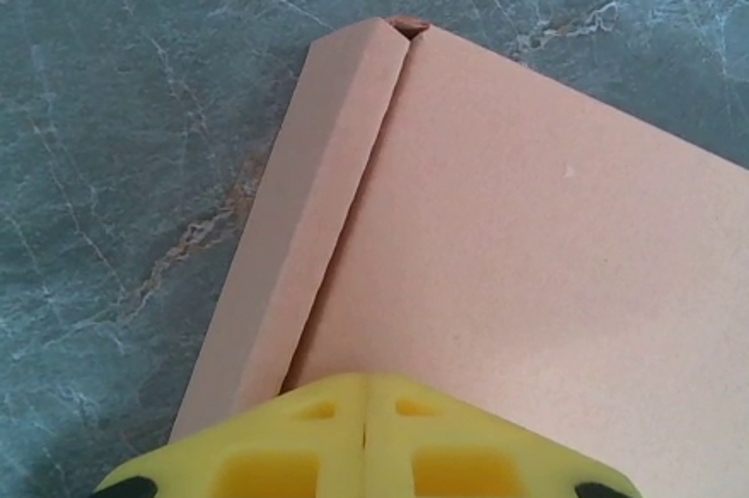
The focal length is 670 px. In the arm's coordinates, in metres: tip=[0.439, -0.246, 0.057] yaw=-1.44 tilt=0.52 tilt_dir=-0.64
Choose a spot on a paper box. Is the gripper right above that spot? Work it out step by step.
Paper box: pixel (586, 295)
Spot straight below the gripper: (287, 320)
Gap right in the image ≈ 0.036 m
Gap up in the image ≈ 0.012 m
Image right, in the arm's axes = (cos(yaw), sin(yaw)) = (cos(-1.44), sin(-1.44)) = (0.130, -0.991)
Image up, in the arm's axes = (-sin(yaw), cos(yaw)) = (0.991, 0.130)
Move = gap right × image right + gap up × image up = 0.036 × (0.130, -0.991) + 0.012 × (0.991, 0.130) = (0.017, -0.034) m
Target = tip + move = (0.439, -0.246) + (0.017, -0.034) = (0.456, -0.280) m
Length of the move = √(0.017² + (-0.034)²) = 0.038 m
Lined up (within 0.02 m)? 0.038 ≥ 0.02, so no
